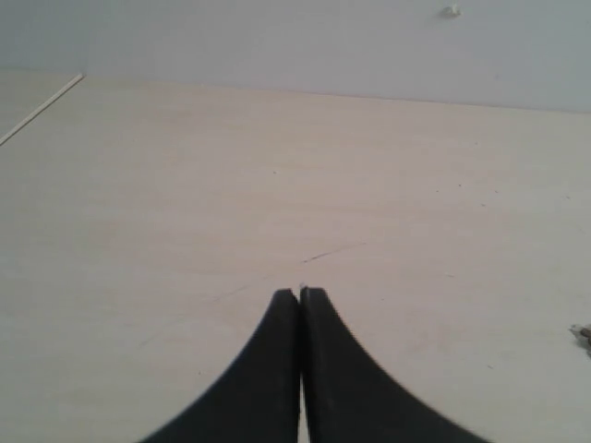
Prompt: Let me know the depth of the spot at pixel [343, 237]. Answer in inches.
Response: 16.0

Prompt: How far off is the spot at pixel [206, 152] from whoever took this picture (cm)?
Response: 51.9

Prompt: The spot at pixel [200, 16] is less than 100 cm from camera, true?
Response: Yes.

